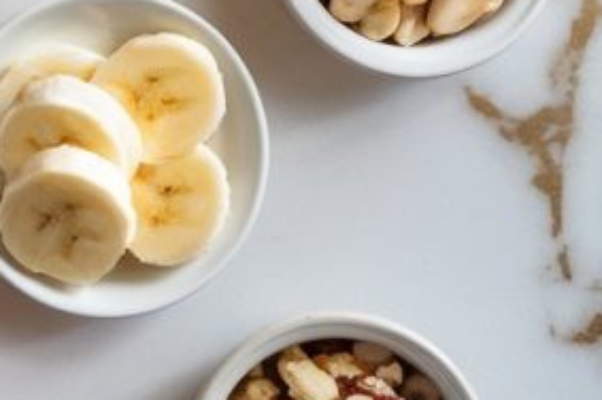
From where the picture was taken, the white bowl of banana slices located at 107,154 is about 0.742 metres away.
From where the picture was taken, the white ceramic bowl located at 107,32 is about 0.769 metres away.
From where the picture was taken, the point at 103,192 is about 0.728 metres away.
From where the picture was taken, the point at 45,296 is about 0.749 metres away.
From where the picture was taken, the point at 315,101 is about 0.775 metres away.
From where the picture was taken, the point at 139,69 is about 0.753 metres away.
